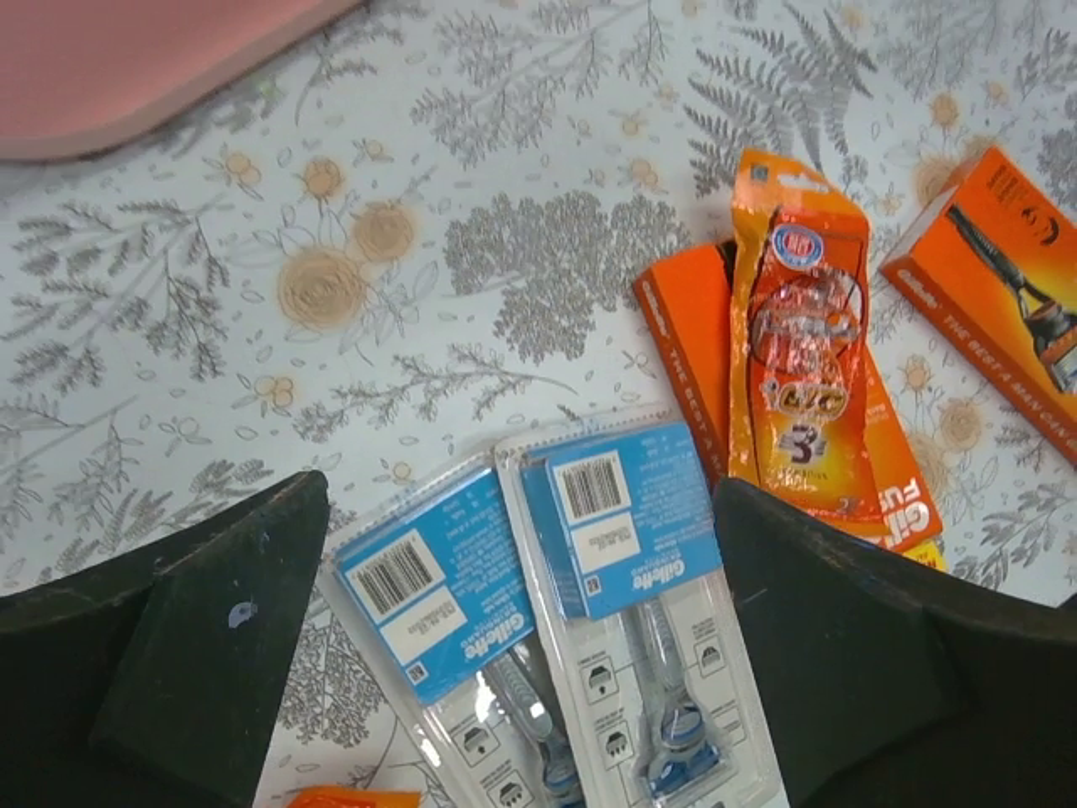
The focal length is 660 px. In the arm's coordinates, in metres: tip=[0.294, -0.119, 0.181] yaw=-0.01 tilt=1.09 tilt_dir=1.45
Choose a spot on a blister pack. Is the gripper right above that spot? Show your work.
Blister pack: at (424, 590)
Where the gripper would land: (451, 516)
Gap right in the picture ≈ -0.010 m
Gap up in the picture ≈ -0.030 m
Picture right, in the arm's axes = (cos(yaw), sin(yaw)) = (cos(-0.01), sin(-0.01)) = (1.000, -0.010)
Picture up, in the arm's axes = (-sin(yaw), cos(yaw)) = (0.010, 1.000)
Move = gap right * picture right + gap up * picture up = -0.010 * (1.000, -0.010) + (-0.030) * (0.010, 1.000) = (-0.010, -0.030) m
Target = tip + move = (0.294, -0.119) + (-0.010, -0.030) = (0.284, -0.149) m
Length of the move = sqrt((-0.010)^2 + (-0.030)^2) = 0.032 m
Lined up (within 0.02 m)? 0.032 >= 0.02, so no
